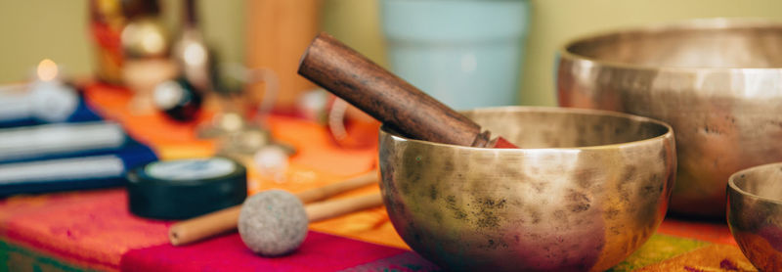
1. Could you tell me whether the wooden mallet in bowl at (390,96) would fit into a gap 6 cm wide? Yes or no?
Yes.
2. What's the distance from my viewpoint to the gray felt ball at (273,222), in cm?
Approximately 73.4 cm.
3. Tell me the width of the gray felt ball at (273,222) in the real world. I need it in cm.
Approximately 4.6 cm.
